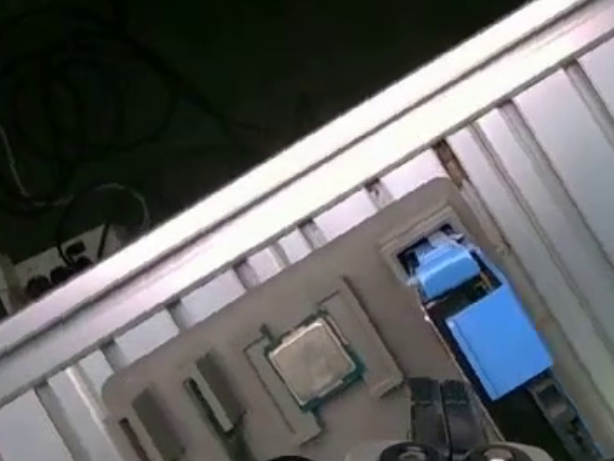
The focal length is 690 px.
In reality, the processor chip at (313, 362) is 3.4 centimetres wide.
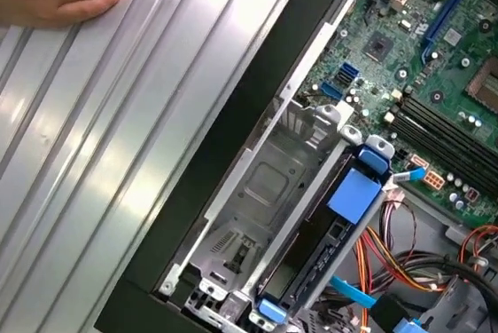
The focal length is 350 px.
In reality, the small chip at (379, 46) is 2.1 centimetres wide.
